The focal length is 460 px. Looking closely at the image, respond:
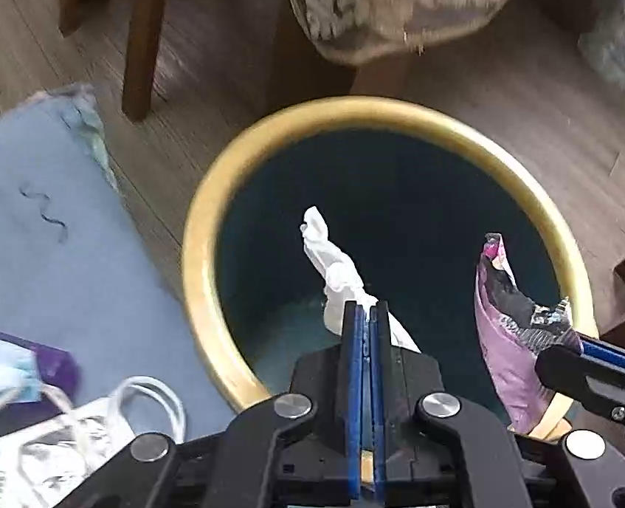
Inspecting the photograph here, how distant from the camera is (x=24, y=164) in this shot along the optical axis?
265 mm

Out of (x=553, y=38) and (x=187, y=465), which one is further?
(x=553, y=38)

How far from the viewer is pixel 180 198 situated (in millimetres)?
571

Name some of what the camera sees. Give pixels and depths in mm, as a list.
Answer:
- blue cloth (4, 198): 249 mm

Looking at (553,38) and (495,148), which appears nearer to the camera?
(495,148)

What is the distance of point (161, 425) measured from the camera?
0.210 m

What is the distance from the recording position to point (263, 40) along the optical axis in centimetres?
77.3

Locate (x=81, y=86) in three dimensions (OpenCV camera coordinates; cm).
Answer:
(-22.3, -15.0, 36.9)

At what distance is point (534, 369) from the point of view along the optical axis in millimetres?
157

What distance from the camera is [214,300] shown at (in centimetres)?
22.5

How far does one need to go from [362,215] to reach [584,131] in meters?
0.744

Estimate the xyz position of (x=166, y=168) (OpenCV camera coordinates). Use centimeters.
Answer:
(-20.1, -11.2, 59.0)

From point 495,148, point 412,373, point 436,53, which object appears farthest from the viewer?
point 436,53

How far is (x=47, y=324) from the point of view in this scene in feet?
0.734

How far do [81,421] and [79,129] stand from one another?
0.242 meters

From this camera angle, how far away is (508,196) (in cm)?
32.2

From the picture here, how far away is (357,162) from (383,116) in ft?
0.141

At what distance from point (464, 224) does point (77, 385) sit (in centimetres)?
30.8
